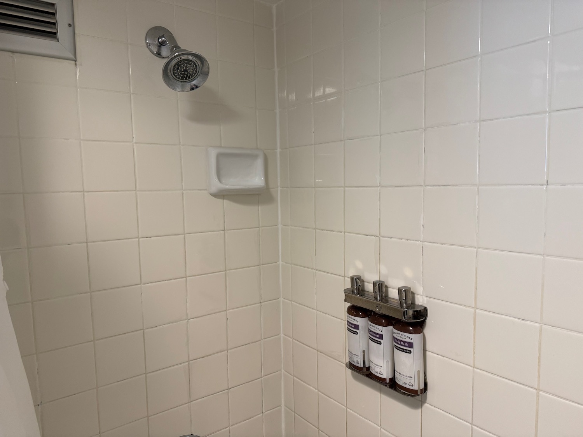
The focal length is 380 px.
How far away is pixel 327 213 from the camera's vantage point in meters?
1.31

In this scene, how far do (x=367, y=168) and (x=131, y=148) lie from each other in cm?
75

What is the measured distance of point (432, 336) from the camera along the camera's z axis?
1.00 metres

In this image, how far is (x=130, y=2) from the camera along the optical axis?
3.83 ft

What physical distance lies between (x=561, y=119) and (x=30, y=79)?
1305mm

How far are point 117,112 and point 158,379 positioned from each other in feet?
2.92

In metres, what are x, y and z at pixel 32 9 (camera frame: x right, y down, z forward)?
(-0.72, -0.58, 1.04)

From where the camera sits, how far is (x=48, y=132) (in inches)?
41.9

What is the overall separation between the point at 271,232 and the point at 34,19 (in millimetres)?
994

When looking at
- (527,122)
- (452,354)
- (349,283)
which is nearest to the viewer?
(527,122)

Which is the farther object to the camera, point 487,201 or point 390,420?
point 390,420

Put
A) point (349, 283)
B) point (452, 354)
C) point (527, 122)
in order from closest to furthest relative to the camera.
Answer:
point (527, 122) → point (452, 354) → point (349, 283)

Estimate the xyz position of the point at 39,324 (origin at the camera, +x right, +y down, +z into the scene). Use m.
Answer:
(-0.72, 0.30, 1.07)

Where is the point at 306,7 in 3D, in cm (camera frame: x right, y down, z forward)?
(5, -74, 132)

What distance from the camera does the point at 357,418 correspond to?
1236 millimetres

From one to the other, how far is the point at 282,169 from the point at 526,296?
950 mm

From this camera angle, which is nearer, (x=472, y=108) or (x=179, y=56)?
(x=472, y=108)

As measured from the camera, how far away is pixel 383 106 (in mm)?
1086

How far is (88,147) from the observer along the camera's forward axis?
1121 millimetres

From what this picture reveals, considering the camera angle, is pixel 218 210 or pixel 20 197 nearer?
pixel 20 197

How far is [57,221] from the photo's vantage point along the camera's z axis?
1.08 metres

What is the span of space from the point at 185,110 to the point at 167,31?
0.82ft

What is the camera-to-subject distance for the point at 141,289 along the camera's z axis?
123cm
